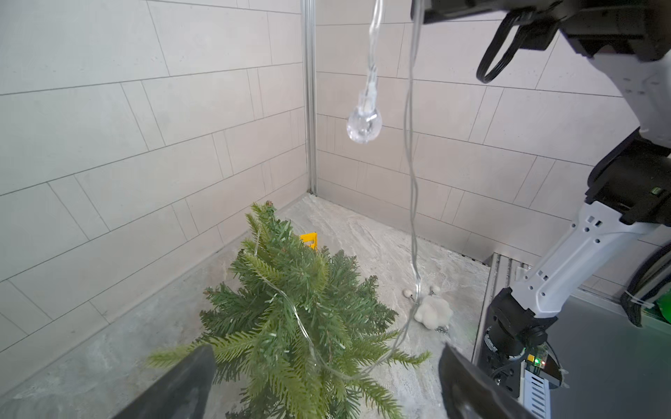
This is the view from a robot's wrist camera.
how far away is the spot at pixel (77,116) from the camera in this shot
16.8 inches

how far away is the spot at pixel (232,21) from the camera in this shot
22.5 inches

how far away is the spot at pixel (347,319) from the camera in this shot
10.6 inches

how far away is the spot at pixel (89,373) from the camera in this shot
18.3 inches

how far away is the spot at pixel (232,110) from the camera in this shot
25.8 inches

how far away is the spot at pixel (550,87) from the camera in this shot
20.2 inches

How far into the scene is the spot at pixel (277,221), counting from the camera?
9.0 inches

